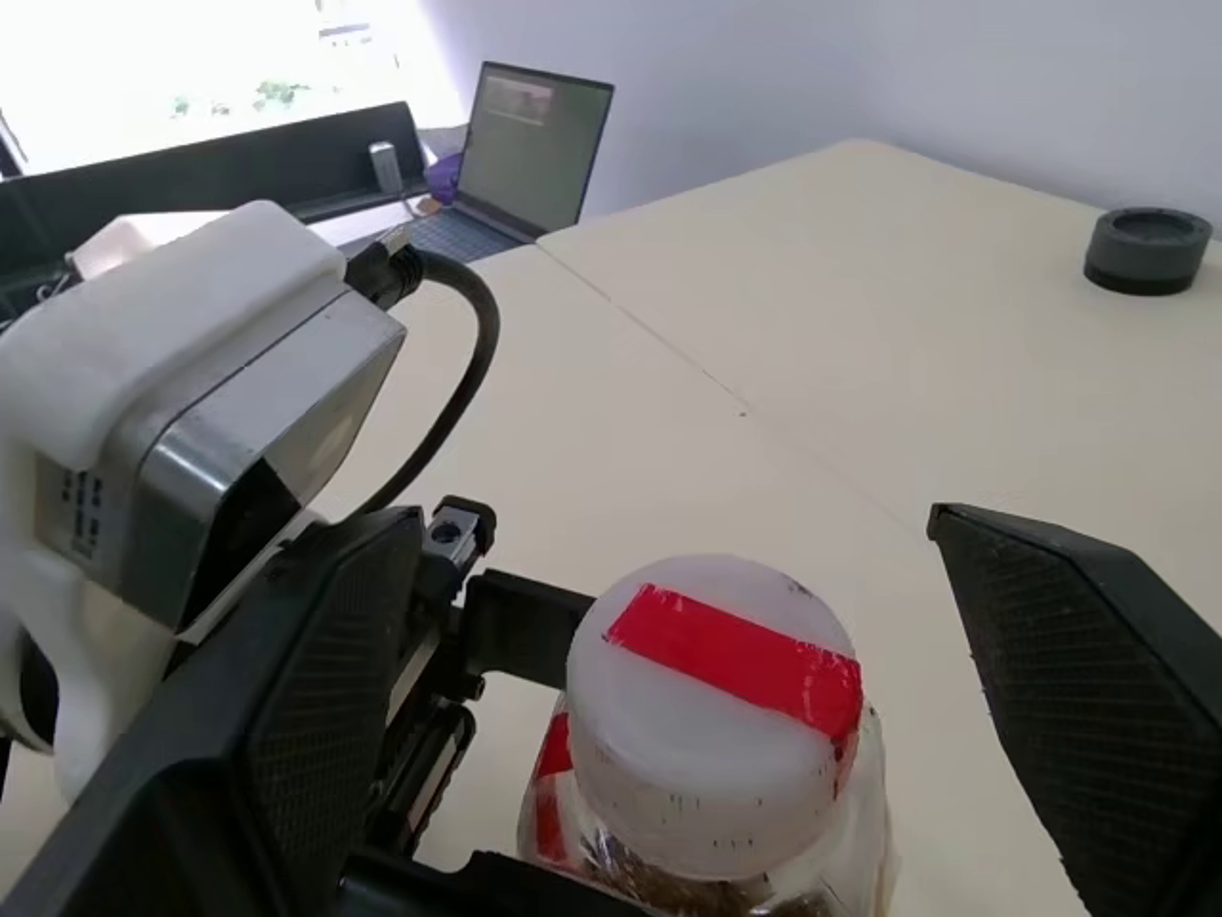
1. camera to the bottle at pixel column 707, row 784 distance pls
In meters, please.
That's 0.081 m.
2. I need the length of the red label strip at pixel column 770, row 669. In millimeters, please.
About 30 mm.
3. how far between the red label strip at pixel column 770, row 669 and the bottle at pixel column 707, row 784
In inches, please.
I get 0.6 in.
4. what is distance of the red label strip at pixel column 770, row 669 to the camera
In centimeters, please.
Looks like 9.0 cm.
